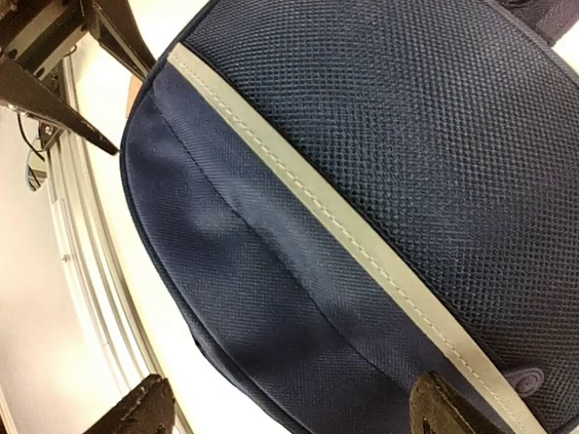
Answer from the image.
Of the spot at pixel (286,389) and the spot at pixel (64,74), which lies nearer to the camera?
Options: the spot at pixel (64,74) | the spot at pixel (286,389)
-> the spot at pixel (286,389)
How much extra distance from the camera does the spot at pixel (332,347) have compared with the spot at pixel (512,52)?
Options: 34 mm | 66 mm
-> 34 mm
Report the depth value at the spot at pixel (268,135).
Options: 1093 mm | 254 mm | 526 mm | 122 mm
-> 122 mm
Looking at this photo, what's the depth of the spot at pixel (273,106)?
Options: 219 mm | 377 mm | 127 mm
-> 127 mm
Based on this photo, what's the distance between the spot at pixel (332,347) and the spot at pixel (64,74)?
Options: 575 mm | 1179 mm | 281 mm
-> 575 mm
Estimate the distance from the camera to the spot at pixel (230,213).
Options: 17 mm | 69 mm | 35 mm | 139 mm
-> 139 mm
What is the distance between the spot at pixel (273,106) and the spot at pixel (286,389), measured point to point?
Options: 114 mm | 58 mm
-> 114 mm
